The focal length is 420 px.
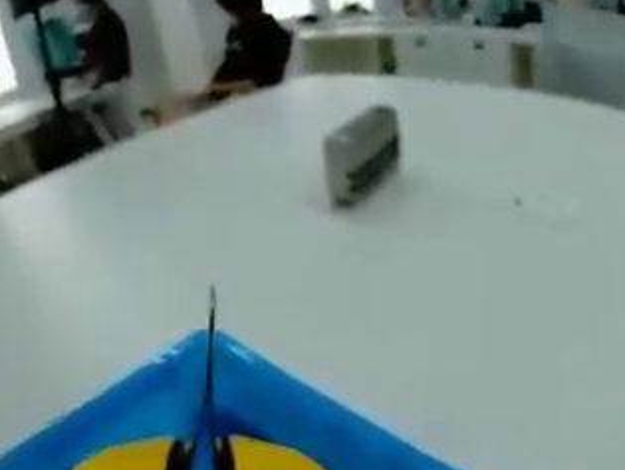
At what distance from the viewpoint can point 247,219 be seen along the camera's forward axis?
0.397 metres

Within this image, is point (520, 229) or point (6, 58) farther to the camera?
point (6, 58)

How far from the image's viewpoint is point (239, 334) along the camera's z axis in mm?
259

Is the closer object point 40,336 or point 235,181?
point 40,336

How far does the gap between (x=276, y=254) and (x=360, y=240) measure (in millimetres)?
69

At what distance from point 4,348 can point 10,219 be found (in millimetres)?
306

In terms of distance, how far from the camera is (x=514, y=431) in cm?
18.0

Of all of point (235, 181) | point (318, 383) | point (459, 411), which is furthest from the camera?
point (235, 181)

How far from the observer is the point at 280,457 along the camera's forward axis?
0.089 metres

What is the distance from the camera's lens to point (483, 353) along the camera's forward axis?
22.8cm

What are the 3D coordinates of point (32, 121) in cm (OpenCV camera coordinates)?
(-117.9, -50.6, 147.3)

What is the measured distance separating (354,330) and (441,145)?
0.346 metres

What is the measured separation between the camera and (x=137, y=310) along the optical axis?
28.5cm

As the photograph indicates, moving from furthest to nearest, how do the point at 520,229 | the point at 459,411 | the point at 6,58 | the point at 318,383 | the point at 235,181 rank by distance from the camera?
the point at 6,58, the point at 235,181, the point at 520,229, the point at 318,383, the point at 459,411

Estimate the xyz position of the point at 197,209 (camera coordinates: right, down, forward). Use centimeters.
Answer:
(-11.9, -2.7, 42.5)

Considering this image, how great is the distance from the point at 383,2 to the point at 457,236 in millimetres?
6472

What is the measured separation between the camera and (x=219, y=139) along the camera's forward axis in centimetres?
64.5

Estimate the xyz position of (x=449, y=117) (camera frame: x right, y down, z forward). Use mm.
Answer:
(226, -180, 629)

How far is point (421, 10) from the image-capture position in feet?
14.403

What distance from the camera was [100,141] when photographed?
1.893 m

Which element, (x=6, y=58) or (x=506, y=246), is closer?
(x=506, y=246)

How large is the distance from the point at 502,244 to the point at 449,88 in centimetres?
60.7

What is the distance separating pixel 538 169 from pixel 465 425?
13.92 inches
